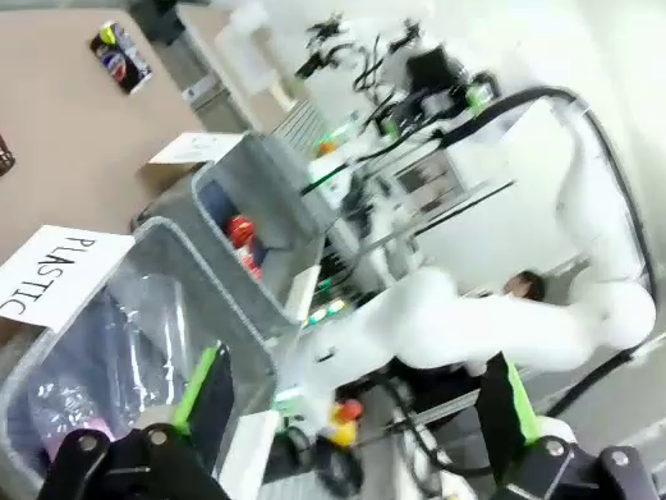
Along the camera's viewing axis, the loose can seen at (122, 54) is 59.3 cm out.
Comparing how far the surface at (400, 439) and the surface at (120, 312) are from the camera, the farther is the surface at (400, 439).
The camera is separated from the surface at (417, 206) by 271.7 cm.
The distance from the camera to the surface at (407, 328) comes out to 68.7 cm.
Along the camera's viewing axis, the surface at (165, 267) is 43.9 cm out.
